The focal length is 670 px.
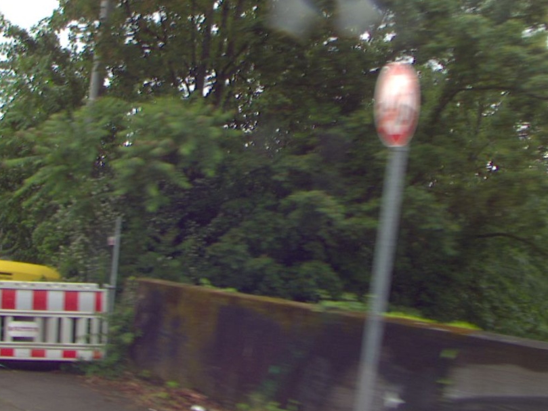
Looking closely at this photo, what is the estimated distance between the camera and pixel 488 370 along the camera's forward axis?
4.85 m

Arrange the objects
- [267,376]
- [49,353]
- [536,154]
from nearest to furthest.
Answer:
[267,376] < [49,353] < [536,154]

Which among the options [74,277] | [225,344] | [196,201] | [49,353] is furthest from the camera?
[196,201]

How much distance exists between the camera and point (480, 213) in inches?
417

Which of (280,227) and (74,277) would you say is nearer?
(280,227)

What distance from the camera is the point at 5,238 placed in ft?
40.4

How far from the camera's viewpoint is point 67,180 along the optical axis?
8.78 meters

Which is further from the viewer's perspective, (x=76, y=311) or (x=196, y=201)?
(x=196, y=201)

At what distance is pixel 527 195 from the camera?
994cm

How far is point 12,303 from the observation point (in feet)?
26.7

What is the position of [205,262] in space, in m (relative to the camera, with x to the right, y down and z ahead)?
(-1.14, 0.91, 11.03)

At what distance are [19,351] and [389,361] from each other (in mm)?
4978

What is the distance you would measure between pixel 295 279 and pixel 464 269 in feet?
10.1

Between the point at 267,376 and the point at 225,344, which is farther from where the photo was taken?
the point at 225,344

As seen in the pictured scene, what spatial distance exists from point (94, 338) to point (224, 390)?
2155 millimetres

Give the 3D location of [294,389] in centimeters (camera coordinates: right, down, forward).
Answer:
(19, 161, 600)

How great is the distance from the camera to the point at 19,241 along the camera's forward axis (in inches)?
569

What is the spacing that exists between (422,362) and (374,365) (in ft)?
1.15

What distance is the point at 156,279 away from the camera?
9390 mm

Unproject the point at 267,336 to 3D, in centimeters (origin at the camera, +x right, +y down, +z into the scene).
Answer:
(-7, 121, 640)

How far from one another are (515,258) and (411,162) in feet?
10.0

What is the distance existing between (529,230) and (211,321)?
5801 millimetres

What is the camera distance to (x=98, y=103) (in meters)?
9.47
